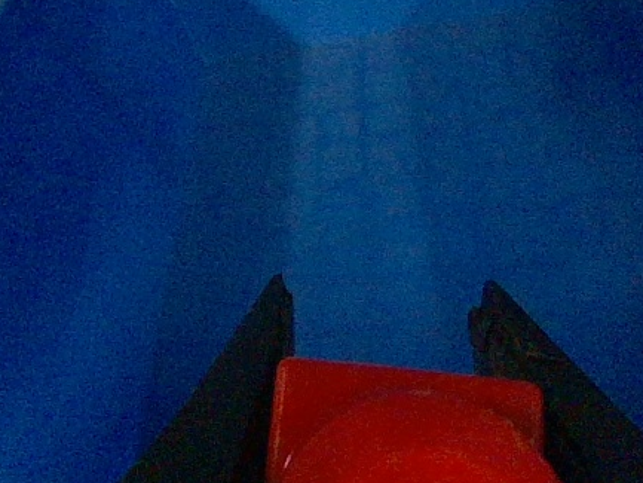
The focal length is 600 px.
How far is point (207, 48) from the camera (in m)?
0.43
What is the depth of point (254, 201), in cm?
37.3
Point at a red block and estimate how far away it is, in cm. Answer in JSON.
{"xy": [406, 431], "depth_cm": 6.5}
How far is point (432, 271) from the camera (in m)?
0.32
